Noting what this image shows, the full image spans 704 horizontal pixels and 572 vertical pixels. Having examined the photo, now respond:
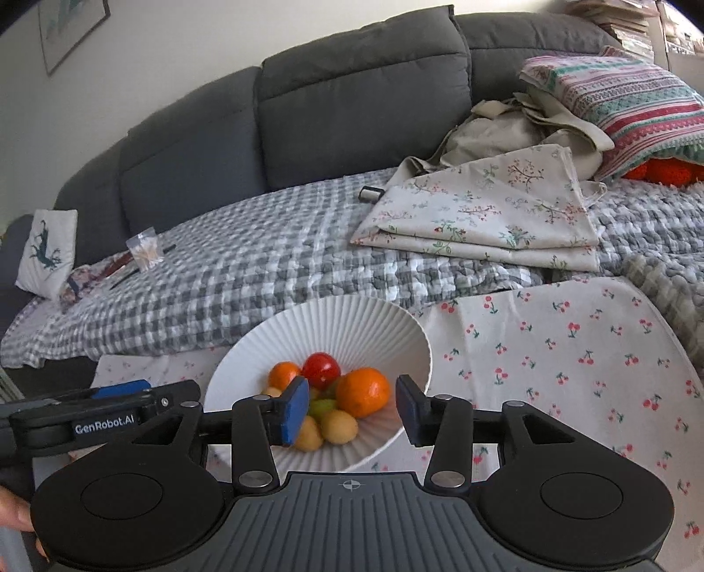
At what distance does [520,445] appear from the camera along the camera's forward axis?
0.064m

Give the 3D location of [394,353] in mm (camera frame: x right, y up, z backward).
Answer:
(37, -44, -290)

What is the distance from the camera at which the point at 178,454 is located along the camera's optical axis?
0.060 metres

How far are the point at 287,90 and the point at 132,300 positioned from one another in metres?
0.667

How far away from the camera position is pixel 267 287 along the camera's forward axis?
1.328 feet

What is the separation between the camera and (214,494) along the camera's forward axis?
5.0 cm

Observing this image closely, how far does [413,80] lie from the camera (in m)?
0.643

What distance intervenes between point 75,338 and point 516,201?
0.847 metres

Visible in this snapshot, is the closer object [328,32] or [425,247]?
[425,247]

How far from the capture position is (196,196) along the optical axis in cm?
85.8

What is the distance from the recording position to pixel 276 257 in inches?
17.39

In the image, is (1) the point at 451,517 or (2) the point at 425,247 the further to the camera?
(2) the point at 425,247

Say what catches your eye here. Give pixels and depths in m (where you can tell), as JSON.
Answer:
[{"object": "cherry-print cloth", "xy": [572, 352], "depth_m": 0.243}, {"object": "white ribbed bowl", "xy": [352, 317], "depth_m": 0.342}, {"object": "folded floral cloth", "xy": [484, 216], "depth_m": 0.389}, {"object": "red tomato", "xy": [321, 368], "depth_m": 0.289}, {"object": "striped pillow", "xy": [629, 106]}]

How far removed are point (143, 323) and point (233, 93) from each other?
2.403 ft

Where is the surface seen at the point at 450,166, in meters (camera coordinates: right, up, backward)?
(0.171, 0.241, -0.524)

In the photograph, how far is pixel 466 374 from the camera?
0.277 m

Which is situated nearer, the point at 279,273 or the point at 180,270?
the point at 279,273

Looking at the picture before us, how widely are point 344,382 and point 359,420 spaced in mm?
36
